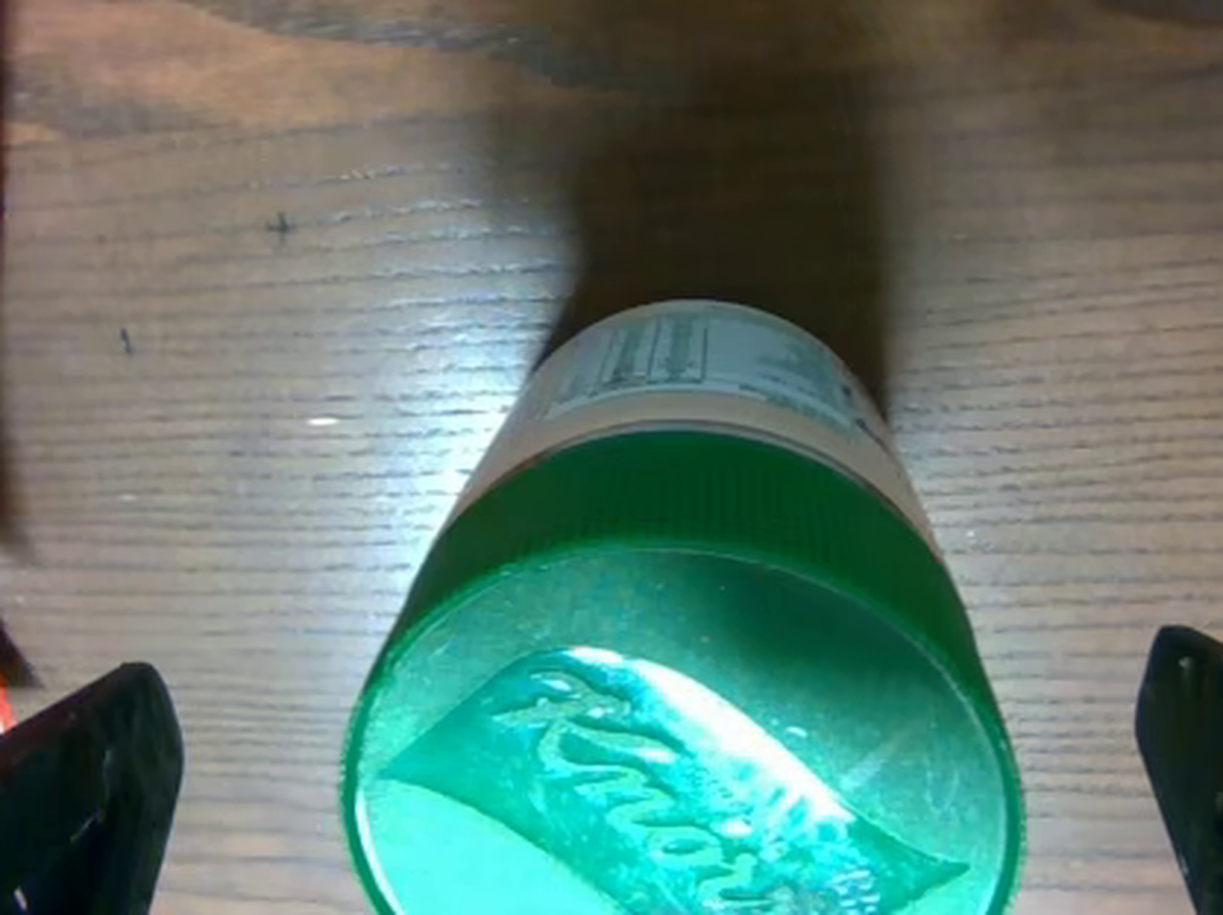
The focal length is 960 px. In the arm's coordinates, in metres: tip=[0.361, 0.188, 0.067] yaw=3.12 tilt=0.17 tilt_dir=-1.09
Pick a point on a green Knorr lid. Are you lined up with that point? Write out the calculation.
Green Knorr lid: pixel (681, 725)
Spot straight below the gripper: (634, 732)
Offset right in the image ≈ 0.005 m
Offset up in the image ≈ 0.005 m
Image right, in the arm's axes = (cos(yaw), sin(yaw)) = (cos(3.12), sin(3.12)) = (-1.000, 0.022)
Image up, in the arm's axes = (-sin(yaw), cos(yaw)) = (-0.022, -1.000)
Move = offset right × image right + offset up × image up = 0.005 × (-1.000, 0.022) + 0.005 × (-0.022, -1.000) = (-0.005, -0.005) m
Target = tip + move = (0.361, 0.188) + (-0.005, -0.005) = (0.356, 0.183) m
Distance to move = √((-0.005)² + (-0.005)²) = 0.007 m
Lined up (within 0.02 m)? 0.007 < 0.02, so yes
